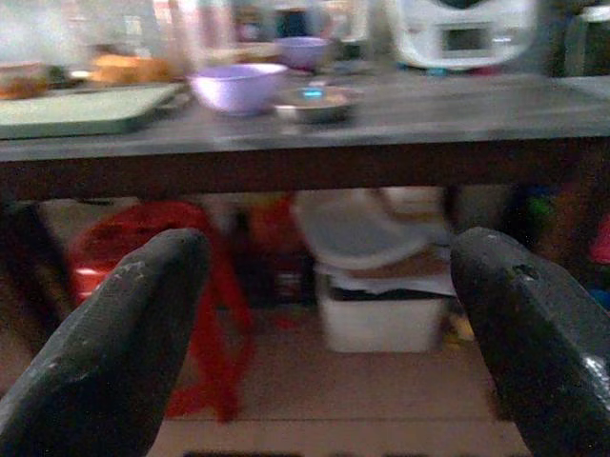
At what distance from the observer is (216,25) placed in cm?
72.7

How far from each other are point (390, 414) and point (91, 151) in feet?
2.705

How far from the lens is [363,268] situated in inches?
37.21

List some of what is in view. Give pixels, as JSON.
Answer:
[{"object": "purple bowl", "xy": [236, 88]}]

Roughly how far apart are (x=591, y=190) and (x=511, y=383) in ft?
1.966

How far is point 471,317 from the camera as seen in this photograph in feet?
0.296

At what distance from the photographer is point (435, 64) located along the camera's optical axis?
2.636ft

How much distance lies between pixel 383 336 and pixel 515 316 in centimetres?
99.0

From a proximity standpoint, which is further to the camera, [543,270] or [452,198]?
[452,198]

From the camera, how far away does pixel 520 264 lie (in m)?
0.077

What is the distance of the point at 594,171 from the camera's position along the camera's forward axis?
525 mm

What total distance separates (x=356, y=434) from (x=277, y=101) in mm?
738

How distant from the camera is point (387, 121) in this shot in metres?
0.546

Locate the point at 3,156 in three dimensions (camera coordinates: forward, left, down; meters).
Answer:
(0.525, 0.414, -0.099)

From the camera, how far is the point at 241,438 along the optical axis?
89.5cm

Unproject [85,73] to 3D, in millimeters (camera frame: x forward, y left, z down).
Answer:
(835, 481, -338)

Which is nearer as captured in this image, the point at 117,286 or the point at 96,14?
the point at 117,286

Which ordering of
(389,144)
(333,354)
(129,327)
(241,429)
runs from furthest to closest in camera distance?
(333,354) > (241,429) > (389,144) > (129,327)
